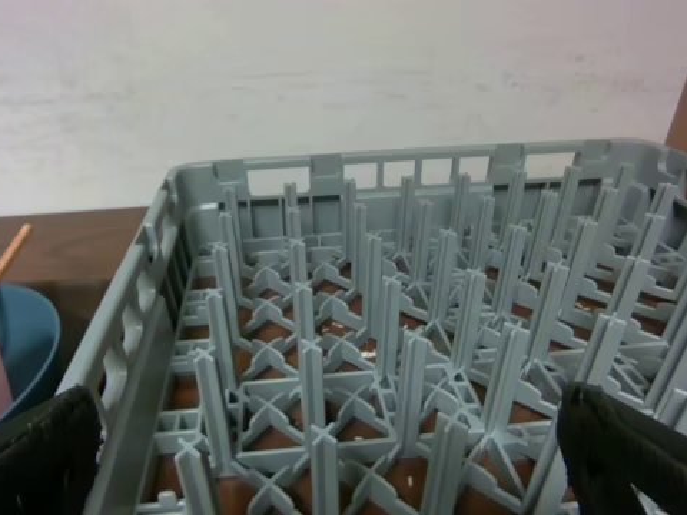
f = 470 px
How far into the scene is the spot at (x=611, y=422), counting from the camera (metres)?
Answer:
0.081 m
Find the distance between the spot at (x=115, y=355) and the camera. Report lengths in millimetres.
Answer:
240 mm
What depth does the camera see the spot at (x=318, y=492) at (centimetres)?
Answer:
21.7 cm
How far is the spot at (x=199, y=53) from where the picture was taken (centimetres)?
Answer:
52.3 cm
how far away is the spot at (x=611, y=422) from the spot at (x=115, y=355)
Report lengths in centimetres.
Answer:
23.2 cm
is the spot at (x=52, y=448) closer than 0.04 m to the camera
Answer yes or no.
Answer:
no
